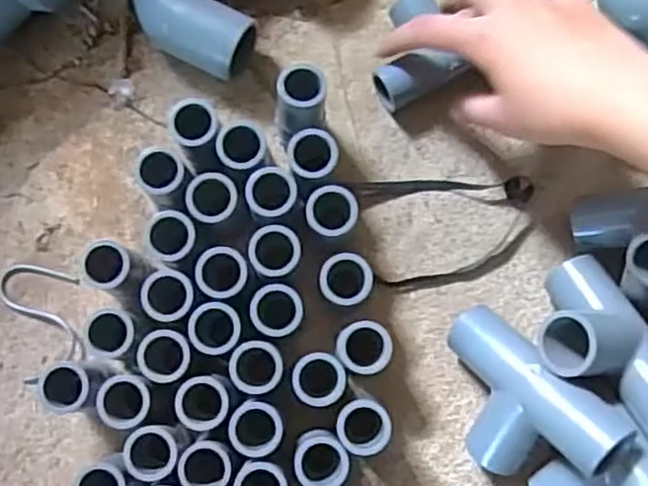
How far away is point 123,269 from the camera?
0.37 m

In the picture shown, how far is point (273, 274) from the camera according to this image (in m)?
0.37

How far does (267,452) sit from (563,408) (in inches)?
6.05

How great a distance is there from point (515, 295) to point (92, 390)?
0.25 metres

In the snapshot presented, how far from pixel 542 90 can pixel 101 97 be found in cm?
27.2

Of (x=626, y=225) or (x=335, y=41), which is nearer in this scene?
(x=626, y=225)

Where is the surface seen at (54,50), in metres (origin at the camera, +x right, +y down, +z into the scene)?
(-0.178, -0.127, 0.448)

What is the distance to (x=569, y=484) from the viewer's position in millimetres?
371

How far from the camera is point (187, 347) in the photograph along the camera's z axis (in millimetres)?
362

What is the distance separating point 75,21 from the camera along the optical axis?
450 millimetres

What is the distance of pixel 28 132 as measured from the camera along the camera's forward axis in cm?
43.5

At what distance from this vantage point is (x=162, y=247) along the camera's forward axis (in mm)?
372

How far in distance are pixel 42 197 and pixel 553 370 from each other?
322mm

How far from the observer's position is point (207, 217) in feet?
1.23

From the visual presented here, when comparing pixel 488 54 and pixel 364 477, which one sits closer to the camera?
pixel 488 54

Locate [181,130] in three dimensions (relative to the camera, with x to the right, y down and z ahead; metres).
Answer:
(-0.081, -0.063, 0.383)

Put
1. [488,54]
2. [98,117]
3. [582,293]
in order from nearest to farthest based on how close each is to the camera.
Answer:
[488,54] → [582,293] → [98,117]

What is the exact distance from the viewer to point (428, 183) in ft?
1.42

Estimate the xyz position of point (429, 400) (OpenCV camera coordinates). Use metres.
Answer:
(0.063, 0.095, 0.409)

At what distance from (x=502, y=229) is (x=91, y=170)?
26.1 centimetres

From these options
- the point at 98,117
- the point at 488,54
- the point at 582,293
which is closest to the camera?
the point at 488,54

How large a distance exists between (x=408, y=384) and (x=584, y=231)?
0.447 feet
